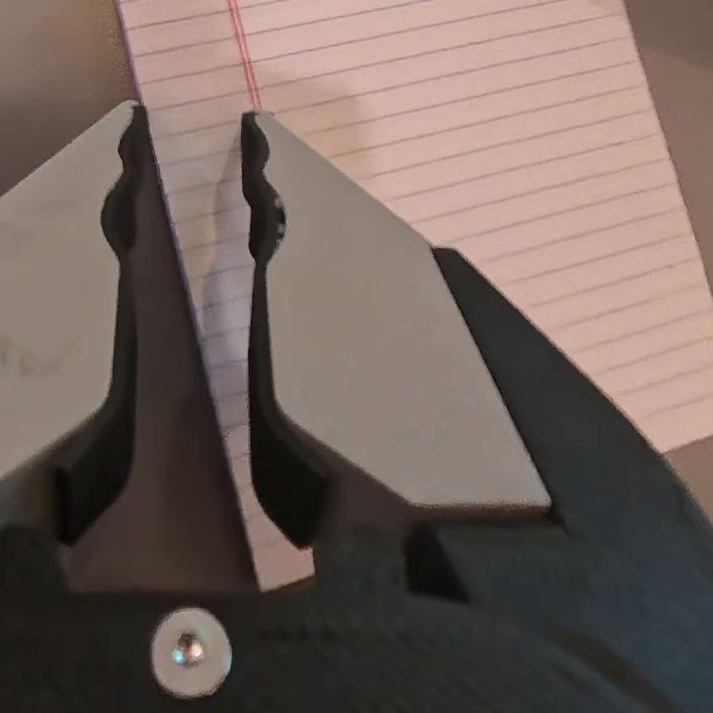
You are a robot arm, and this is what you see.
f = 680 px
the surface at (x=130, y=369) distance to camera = 0.078m
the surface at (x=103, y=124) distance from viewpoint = 0.110m
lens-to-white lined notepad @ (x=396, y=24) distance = 0.159m
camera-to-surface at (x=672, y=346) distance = 0.197m
